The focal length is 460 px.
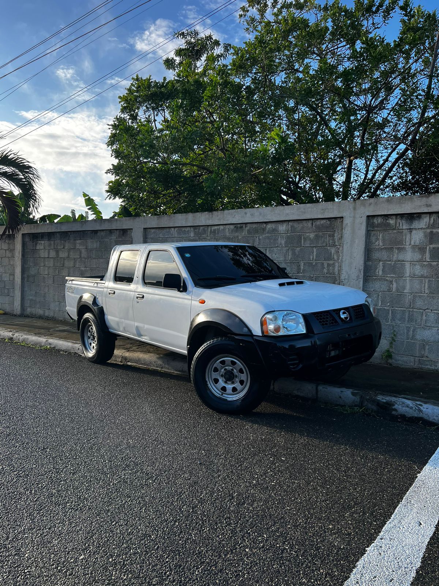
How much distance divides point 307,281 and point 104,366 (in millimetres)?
3492

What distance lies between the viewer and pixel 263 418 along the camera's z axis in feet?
15.0

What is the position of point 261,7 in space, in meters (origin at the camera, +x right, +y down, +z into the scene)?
(1.70, -11.67, 18.73)

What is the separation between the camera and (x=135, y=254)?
21.4 ft

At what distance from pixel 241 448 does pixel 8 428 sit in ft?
7.28

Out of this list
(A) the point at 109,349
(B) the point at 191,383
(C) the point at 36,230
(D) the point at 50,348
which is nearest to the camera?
(B) the point at 191,383

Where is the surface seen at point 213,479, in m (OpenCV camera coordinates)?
(-0.04, 1.34, 3.29)

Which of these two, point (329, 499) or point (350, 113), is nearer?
point (329, 499)

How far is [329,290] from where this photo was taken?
4910mm

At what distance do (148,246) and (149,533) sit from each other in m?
4.24

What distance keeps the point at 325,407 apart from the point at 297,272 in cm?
305

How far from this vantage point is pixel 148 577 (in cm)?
225

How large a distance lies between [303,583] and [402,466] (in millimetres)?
1619

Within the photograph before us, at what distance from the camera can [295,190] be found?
16.5 m

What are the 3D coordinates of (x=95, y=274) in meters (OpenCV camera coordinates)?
(-2.97, -0.43, 10.98)

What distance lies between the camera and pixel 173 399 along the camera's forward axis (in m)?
5.26

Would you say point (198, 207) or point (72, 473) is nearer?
point (72, 473)

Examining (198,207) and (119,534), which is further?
(198,207)

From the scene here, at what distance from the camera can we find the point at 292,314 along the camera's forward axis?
4328 millimetres

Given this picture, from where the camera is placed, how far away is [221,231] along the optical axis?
28.1ft

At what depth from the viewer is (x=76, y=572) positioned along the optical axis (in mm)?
2295

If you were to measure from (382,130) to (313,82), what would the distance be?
2.74 m

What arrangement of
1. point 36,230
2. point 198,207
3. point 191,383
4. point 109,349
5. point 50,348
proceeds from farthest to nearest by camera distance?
1. point 198,207
2. point 36,230
3. point 50,348
4. point 109,349
5. point 191,383
